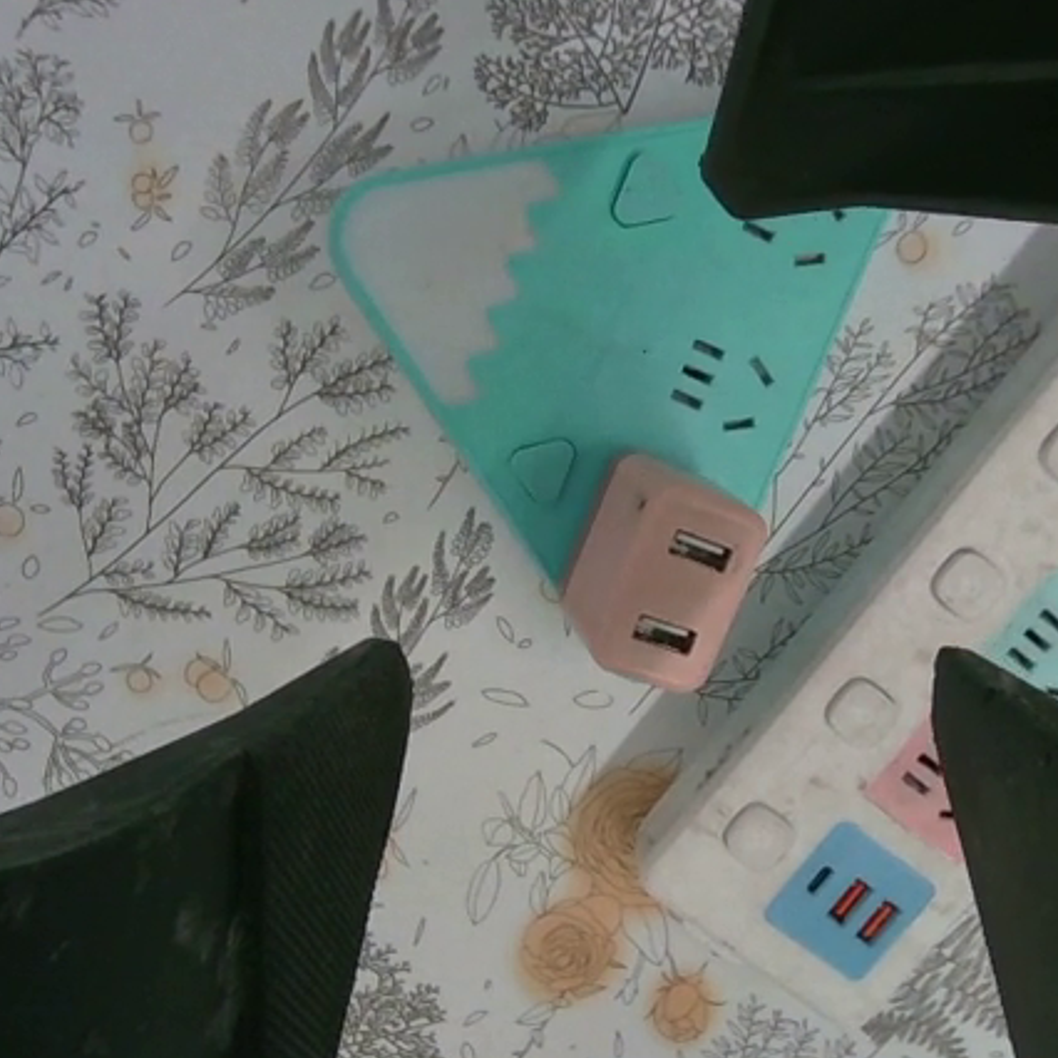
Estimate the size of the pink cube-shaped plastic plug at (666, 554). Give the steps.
Physical size: about 4.0 cm
Edges: (618, 671), (697, 481)
Size in pixels = sqrt((697 - 618)^2 + (671 - 481)^2) = 206 px
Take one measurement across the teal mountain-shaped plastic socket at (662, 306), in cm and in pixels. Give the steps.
Physical size: about 11.5 cm
Edges: (420, 397), (880, 225)
Size in pixels = sqrt((880 - 420)^2 + (397 - 225)^2) = 491 px
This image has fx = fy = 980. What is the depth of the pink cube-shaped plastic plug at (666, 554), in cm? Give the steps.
Depth = focal length * physical size / size in pixels = 980 * 4.0 / 206 = 19.0 cm
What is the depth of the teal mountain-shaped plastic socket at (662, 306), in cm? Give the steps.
Depth = focal length * physical size / size in pixels = 980 * 11.5 / 491 = 23.0 cm
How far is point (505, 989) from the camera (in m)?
0.288
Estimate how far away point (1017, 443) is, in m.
0.239
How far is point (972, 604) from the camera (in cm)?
24.4
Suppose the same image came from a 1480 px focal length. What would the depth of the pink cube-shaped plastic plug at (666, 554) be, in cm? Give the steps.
Depth = focal length * physical size / size in pixels = 1480 * 4.0 / 206 = 28.7 cm
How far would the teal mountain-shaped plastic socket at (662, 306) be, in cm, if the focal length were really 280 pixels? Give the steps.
Depth = focal length * physical size / size in pixels = 280 * 11.5 / 491 = 6.6 cm
